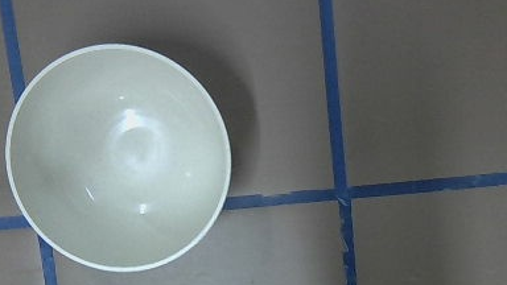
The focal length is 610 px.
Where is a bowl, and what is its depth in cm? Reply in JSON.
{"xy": [118, 148], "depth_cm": 47.4}
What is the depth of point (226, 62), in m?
0.466
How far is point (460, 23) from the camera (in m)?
0.459
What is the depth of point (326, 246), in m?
0.487
